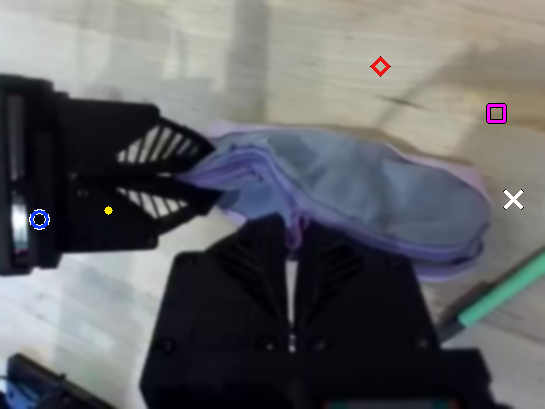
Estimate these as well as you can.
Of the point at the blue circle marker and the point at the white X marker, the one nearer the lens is the point at the blue circle marker.
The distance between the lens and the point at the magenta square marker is 261 millimeters.
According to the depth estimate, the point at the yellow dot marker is 237 millimeters from the camera.
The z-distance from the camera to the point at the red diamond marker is 284 millimeters.
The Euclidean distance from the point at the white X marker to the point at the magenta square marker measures 58 millimeters.
